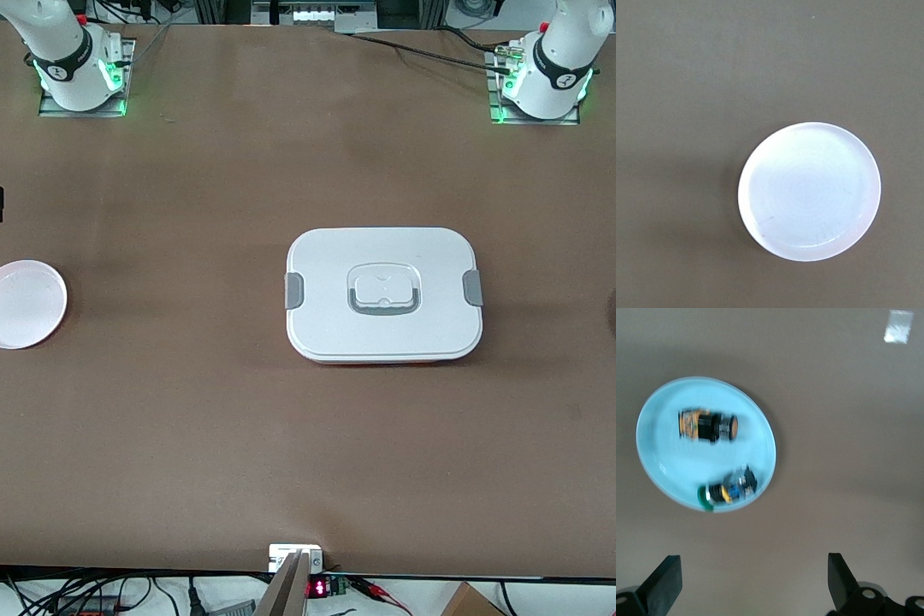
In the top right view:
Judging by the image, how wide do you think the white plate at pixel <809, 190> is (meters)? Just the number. 0.188
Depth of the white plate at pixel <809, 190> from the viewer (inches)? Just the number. 21.1
